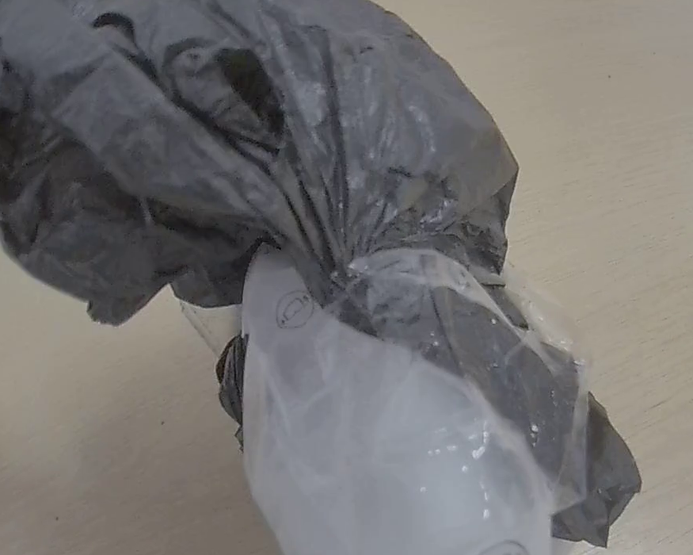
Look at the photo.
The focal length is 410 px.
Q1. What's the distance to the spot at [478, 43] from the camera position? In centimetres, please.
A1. About 22.9 cm

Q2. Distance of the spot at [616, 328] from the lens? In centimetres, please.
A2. About 12.0 cm

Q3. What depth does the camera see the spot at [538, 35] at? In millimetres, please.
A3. About 224 mm

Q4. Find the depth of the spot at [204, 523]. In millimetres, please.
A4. About 126 mm

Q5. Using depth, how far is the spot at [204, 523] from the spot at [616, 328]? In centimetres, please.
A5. About 16.0 cm

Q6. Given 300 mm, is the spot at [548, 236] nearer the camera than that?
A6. Yes

